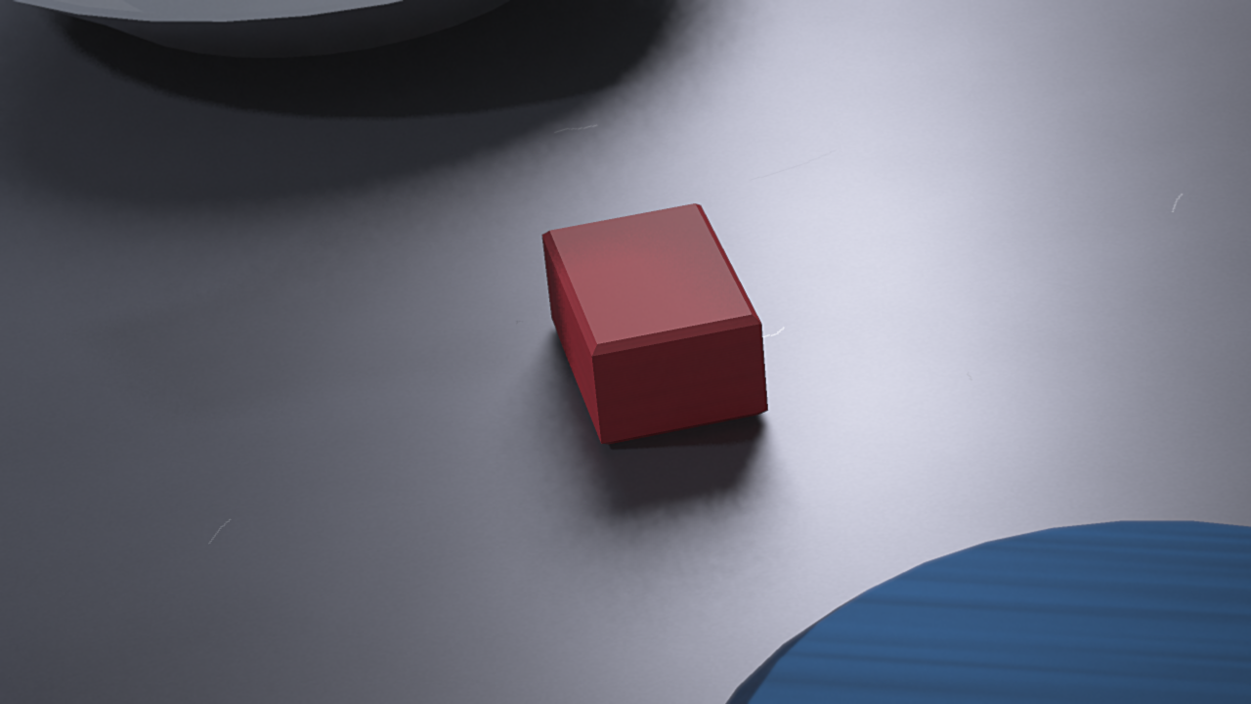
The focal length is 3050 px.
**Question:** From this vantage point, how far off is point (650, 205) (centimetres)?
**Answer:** 52.8

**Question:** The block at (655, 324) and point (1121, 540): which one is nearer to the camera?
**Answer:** point (1121, 540)

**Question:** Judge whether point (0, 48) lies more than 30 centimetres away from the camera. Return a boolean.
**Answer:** true

